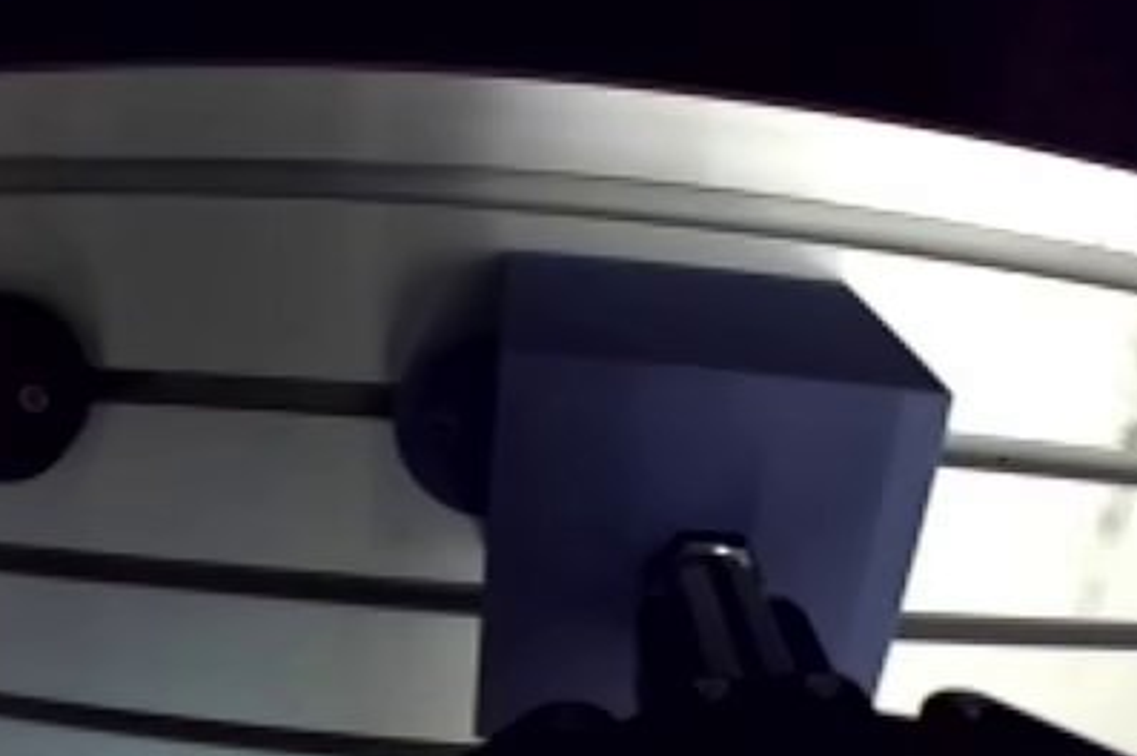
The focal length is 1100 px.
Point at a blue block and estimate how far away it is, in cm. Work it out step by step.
Location: (717, 405)
Opposite edges: (492, 492), (920, 519)
Span in the image = sqrt((920 - 492)^2 + (519 - 492)^2) = 429 px
Real span: about 7.2 cm
Distance from the camera = focal length * real span / span in the image = 1100 * 7.2 / 429 = 18.5 cm
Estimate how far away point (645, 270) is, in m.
0.221
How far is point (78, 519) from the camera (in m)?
0.261
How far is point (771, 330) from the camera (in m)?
0.190
